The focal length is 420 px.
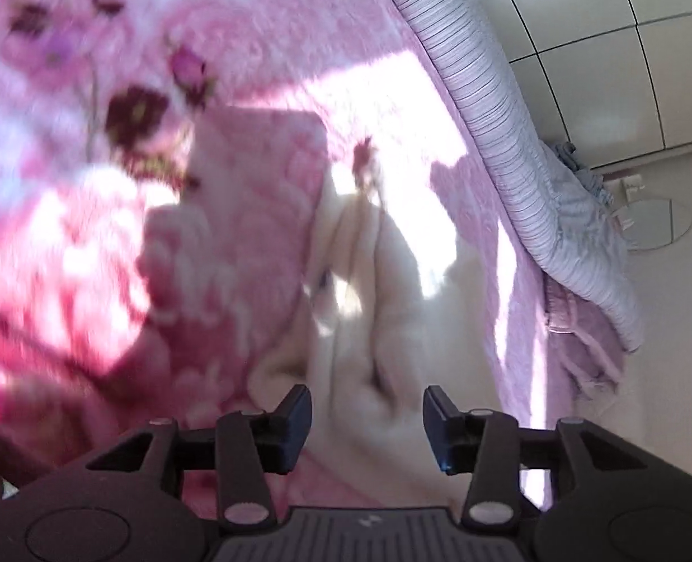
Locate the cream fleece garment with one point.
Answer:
[378,322]

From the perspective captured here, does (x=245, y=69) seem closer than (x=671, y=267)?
Yes

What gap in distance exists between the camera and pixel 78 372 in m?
0.133

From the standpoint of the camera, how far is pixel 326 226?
0.965ft

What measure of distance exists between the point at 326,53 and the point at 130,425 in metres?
0.399

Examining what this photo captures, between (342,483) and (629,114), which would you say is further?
(629,114)

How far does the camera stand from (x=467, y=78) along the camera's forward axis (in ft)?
2.445

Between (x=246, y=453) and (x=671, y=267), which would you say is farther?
(x=671, y=267)

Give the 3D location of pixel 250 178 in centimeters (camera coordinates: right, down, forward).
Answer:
(-5.9, -6.3, 24.8)

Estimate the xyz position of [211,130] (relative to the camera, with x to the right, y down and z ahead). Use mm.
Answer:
(-79, -88, 225)

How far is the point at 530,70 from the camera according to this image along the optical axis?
1933 millimetres

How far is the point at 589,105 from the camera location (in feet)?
6.481

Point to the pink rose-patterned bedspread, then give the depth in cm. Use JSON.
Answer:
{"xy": [244, 20], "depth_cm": 27.8}

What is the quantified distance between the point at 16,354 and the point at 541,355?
1089mm

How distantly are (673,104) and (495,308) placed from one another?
2.284 metres

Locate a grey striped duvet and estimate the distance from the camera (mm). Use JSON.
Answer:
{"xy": [490, 104], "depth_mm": 781}

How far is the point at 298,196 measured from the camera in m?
0.288

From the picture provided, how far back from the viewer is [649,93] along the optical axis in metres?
1.777

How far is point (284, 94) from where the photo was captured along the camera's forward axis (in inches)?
11.96

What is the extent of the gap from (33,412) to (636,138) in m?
2.856
